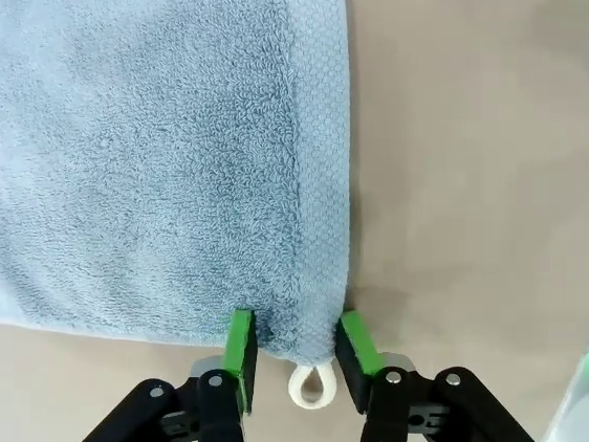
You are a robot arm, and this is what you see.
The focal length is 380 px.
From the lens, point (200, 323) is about 6 inches away.
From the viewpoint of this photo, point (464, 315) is 6 inches away.
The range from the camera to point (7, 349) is 7 inches.
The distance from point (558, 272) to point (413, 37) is 4 inches.
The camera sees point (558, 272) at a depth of 5 inches.
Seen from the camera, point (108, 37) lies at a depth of 5 inches.
